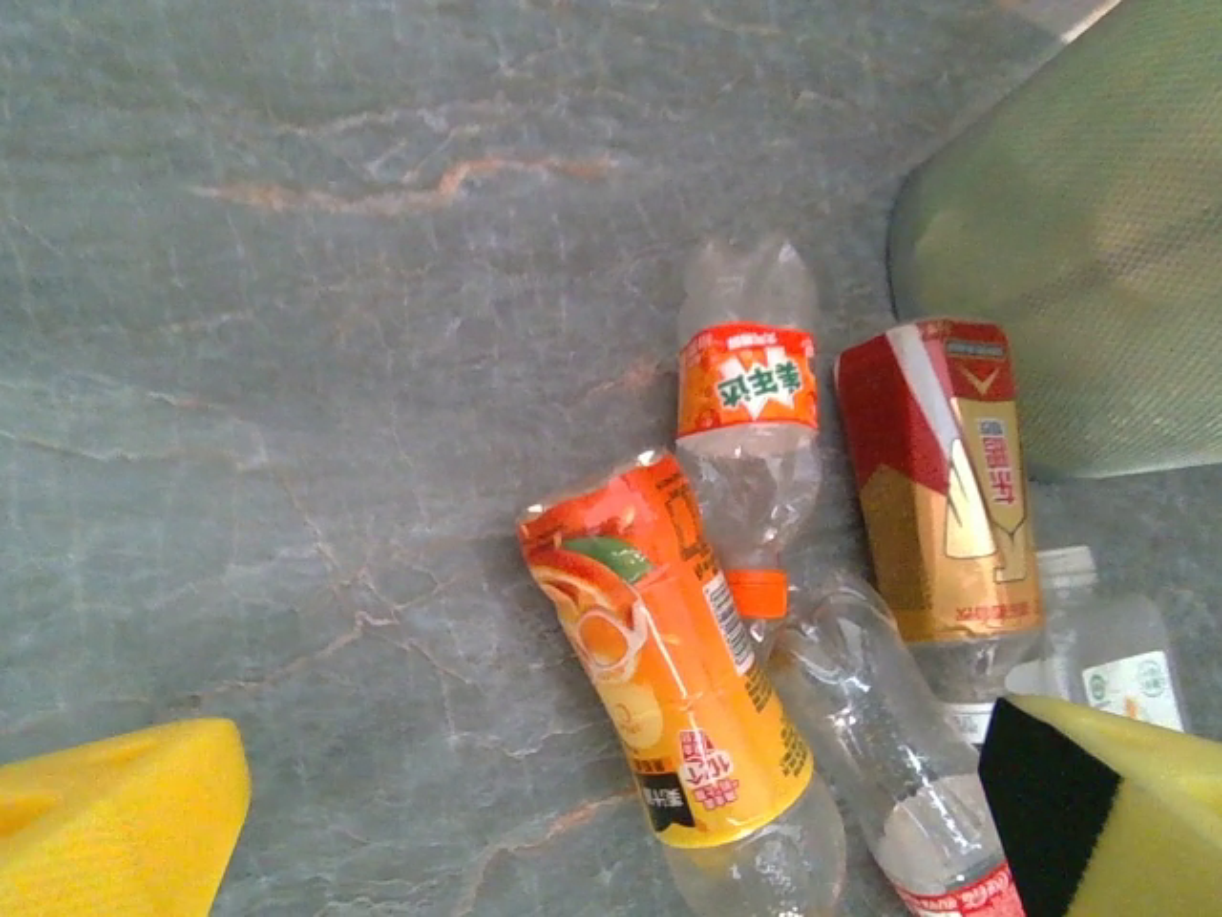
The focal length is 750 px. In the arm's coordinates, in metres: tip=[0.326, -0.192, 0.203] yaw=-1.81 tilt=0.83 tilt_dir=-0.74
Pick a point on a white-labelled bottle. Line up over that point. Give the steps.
White-labelled bottle: at (1119, 675)
Where the gripper would land: (368, 687)
Offset right in the picture: about 0.323 m
Offset up in the picture: about -0.003 m
Picture right, in the arm's axes = (cos(yaw), sin(yaw)) = (cos(-1.81), sin(-1.81)) = (-0.237, -0.972)
Picture up, in the arm's axes = (-sin(yaw), cos(yaw)) = (0.972, -0.237)
Move = offset right * picture right + offset up * picture up = 0.323 * (-0.237, -0.972) + (-0.003) * (0.972, -0.237) = (-0.079, -0.313) m
New position = tip + move = (0.326, -0.192) + (-0.079, -0.313) = (0.247, -0.505) m
Length of the move = sqrt((-0.079)^2 + (-0.313)^2) = 0.323 m
Lined up already (within 0.02 m)? 0.323 >= 0.02, so no
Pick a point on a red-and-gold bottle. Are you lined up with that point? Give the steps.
Red-and-gold bottle: at (942, 476)
Where the gripper would land: (368, 687)
Offset right in the picture: about 0.217 m
Offset up in the picture: about 0.081 m
Picture right, in the arm's axes = (cos(yaw), sin(yaw)) = (cos(-1.81), sin(-1.81)) = (-0.237, -0.972)
Picture up, in the arm's axes = (-sin(yaw), cos(yaw)) = (0.972, -0.237)
Move = offset right * picture right + offset up * picture up = 0.217 * (-0.237, -0.972) + 0.081 * (0.972, -0.237) = (0.027, -0.230) m
New position = tip + move = (0.326, -0.192) + (0.027, -0.230) = (0.353, -0.422) m
Length of the move = sqrt(0.027^2 + (-0.230)^2) = 0.232 m
Lined up (within 0.02 m)? 0.232 >= 0.02, so no
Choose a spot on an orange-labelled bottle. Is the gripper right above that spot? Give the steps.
Orange-labelled bottle: at (669, 688)
Where the gripper would land: (368, 687)
Offset right in the picture: about 0.086 m
Offset up in the picture: about -0.001 m
Picture right, in the arm's axes = (cos(yaw), sin(yaw)) = (cos(-1.81), sin(-1.81)) = (-0.237, -0.972)
Picture up, in the arm's axes = (-sin(yaw), cos(yaw)) = (0.972, -0.237)
Move = offset right * picture right + offset up * picture up = 0.086 * (-0.237, -0.972) + (-0.001) * (0.972, -0.237) = (-0.021, -0.083) m
New position = tip + move = (0.326, -0.192) + (-0.021, -0.083) = (0.305, -0.275) m
Length of the move = sqrt((-0.021)^2 + (-0.083)^2) = 0.086 m
Lined up (within 0.02 m)? 0.086 >= 0.02, so no
